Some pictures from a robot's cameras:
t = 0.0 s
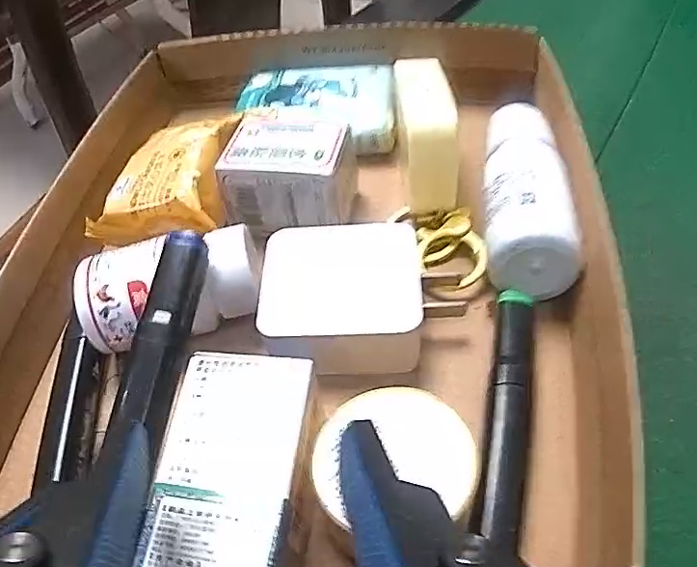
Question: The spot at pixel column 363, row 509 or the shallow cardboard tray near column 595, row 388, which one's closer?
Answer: The spot at pixel column 363, row 509.

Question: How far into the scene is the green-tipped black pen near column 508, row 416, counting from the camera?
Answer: About 16.6 cm.

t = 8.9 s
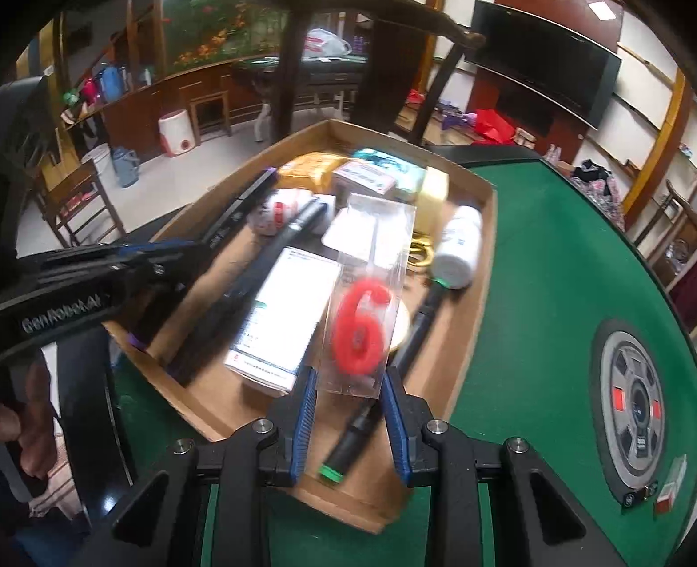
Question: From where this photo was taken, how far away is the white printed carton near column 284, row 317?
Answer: About 12.9 cm.

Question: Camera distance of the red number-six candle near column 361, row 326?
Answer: About 11.1 cm.

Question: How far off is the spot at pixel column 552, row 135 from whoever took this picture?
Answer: About 145.5 cm.

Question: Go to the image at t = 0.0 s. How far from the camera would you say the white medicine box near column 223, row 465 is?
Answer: About 13.7 cm.

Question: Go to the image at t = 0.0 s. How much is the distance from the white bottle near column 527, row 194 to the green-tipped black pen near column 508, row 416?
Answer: About 7.4 cm.

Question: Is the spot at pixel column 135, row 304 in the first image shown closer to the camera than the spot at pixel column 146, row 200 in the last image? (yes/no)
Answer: Yes.

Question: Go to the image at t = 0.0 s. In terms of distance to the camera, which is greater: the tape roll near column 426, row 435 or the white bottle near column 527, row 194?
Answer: The white bottle.

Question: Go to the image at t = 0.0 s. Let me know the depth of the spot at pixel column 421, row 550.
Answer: About 8.3 cm.

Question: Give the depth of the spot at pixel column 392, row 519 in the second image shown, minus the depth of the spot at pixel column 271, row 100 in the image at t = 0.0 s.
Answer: -18.3 cm.

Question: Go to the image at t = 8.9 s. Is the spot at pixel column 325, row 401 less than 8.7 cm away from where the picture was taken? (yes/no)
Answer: No.

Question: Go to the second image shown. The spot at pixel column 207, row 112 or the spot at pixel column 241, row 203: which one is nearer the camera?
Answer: The spot at pixel column 241, row 203.

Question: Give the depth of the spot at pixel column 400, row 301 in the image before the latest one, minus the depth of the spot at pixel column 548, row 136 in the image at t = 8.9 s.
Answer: -131.0 cm.

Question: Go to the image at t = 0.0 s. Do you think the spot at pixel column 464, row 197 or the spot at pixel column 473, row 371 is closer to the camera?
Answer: The spot at pixel column 473, row 371.

